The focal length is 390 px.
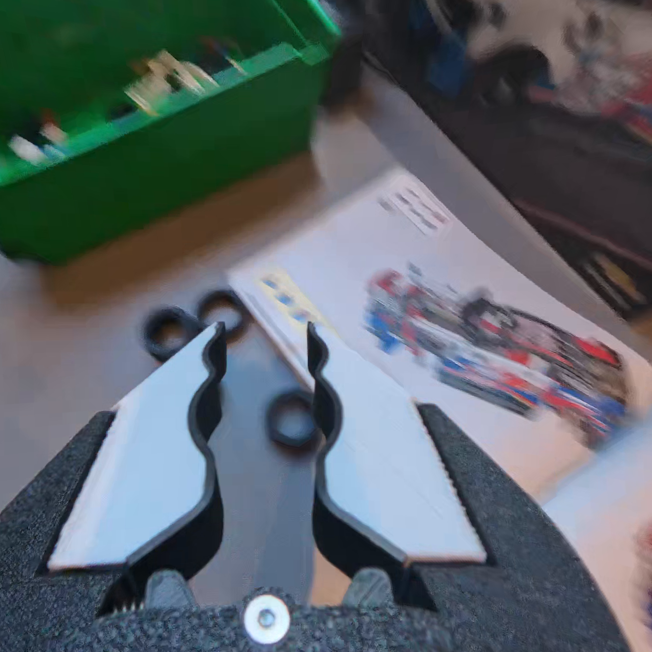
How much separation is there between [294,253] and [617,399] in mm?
248

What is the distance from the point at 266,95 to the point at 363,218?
12.0 cm

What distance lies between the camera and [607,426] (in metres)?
0.279

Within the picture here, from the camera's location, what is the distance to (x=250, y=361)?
305 millimetres

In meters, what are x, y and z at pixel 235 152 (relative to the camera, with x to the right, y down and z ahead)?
(-0.081, -0.143, 0.340)

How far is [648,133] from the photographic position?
27.9cm

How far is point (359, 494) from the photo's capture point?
0.072 meters

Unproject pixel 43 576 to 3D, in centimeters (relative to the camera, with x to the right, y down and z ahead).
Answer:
(-4.3, 3.8, 5.0)

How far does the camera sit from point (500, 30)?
1.072 ft

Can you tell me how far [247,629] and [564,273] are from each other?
376 millimetres

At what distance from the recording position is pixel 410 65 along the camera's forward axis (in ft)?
1.346

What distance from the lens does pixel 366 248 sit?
34.5cm

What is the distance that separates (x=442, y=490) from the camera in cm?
7.6

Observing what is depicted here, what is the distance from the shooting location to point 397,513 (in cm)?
7.0

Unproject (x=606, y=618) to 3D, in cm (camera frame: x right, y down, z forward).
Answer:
(3.9, 4.2, 5.8)
